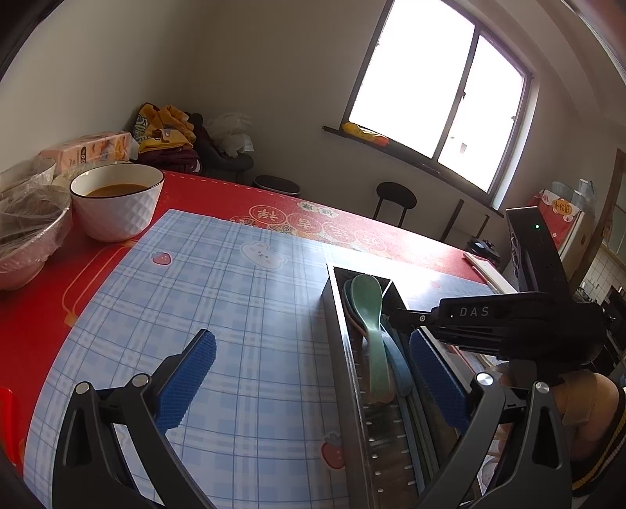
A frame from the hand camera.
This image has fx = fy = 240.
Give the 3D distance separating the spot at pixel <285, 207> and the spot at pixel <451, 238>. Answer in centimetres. 150.6 cm
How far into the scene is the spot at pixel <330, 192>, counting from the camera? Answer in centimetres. 129.7 cm
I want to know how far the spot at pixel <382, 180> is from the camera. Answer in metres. 1.292 m
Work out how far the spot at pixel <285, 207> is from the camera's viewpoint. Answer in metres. 0.505 m
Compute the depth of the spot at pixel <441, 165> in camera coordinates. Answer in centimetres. 138.3 cm
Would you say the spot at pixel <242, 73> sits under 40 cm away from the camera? No
